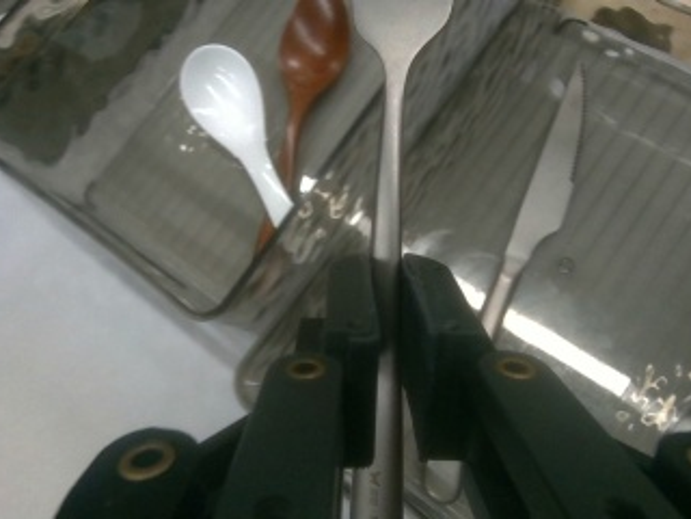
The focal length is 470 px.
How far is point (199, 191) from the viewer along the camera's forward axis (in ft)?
0.89

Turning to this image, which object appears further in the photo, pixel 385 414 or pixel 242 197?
pixel 242 197

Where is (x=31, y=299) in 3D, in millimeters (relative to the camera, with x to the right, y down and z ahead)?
(-181, 23, 268)

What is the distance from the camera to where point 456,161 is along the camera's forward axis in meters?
0.25

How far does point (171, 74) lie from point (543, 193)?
233 millimetres

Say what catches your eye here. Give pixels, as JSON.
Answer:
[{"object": "fork", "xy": [394, 141]}]

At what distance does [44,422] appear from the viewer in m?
0.25

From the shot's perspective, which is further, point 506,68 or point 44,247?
point 44,247

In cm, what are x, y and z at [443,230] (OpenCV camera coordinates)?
(5.1, -1.5, 24.3)

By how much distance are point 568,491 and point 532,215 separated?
210 mm

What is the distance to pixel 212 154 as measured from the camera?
275 millimetres

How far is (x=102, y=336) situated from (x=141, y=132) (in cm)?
12.4

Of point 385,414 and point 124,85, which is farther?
point 124,85

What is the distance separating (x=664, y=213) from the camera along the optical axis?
0.753 ft

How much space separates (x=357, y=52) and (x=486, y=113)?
0.09 metres

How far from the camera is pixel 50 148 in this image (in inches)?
11.36

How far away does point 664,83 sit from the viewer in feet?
0.81

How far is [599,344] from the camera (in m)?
0.22
